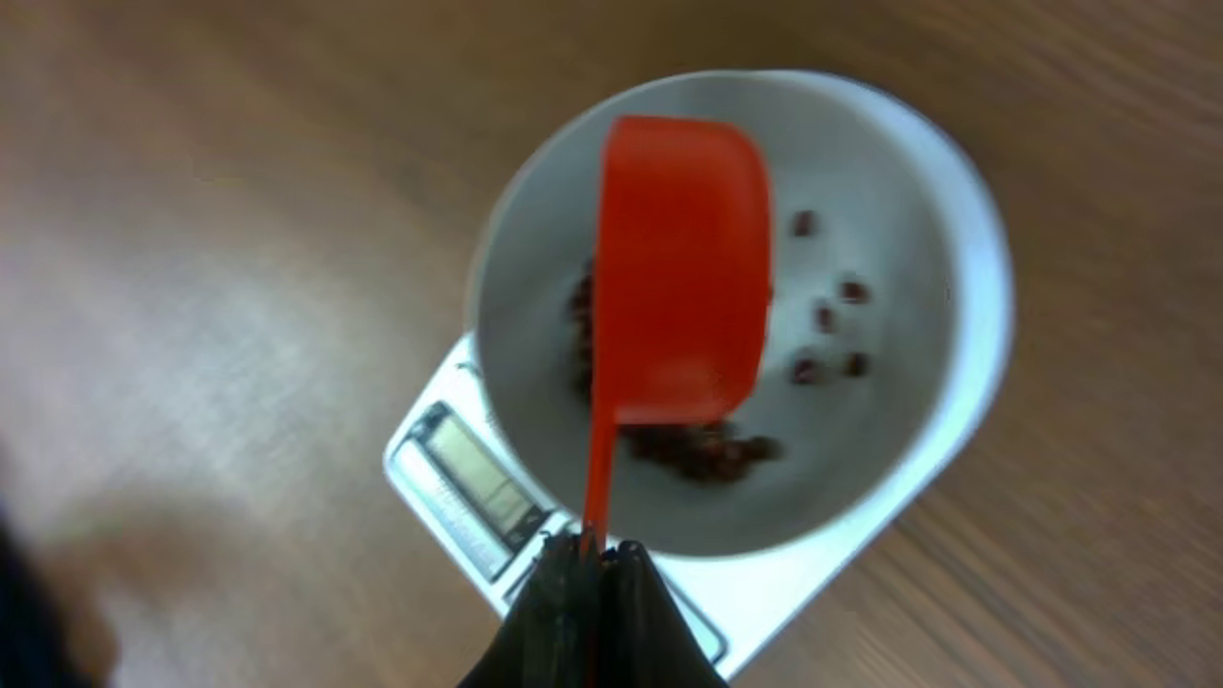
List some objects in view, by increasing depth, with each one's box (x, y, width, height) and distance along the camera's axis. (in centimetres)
- white bowl: [470, 73, 543, 483]; 16.6 cm
- brown coffee bean: [845, 352, 24, 26]; 17.3 cm
- brown coffee bean: [839, 279, 30, 25]; 17.8 cm
- brown coffee bean: [743, 436, 39, 25]; 18.1 cm
- brown coffee bean: [713, 461, 36, 23]; 18.1 cm
- brown coffee bean: [791, 357, 33, 29]; 18.1 cm
- brown coffee bean: [680, 461, 35, 21]; 18.2 cm
- brown coffee bean: [791, 210, 25, 27]; 18.3 cm
- brown coffee bean: [619, 426, 35, 33]; 18.8 cm
- brown coffee bean: [571, 367, 21, 34]; 18.9 cm
- brown coffee bean: [568, 294, 24, 27]; 19.2 cm
- white digital kitchen scale: [384, 334, 508, 344]; 24.6 cm

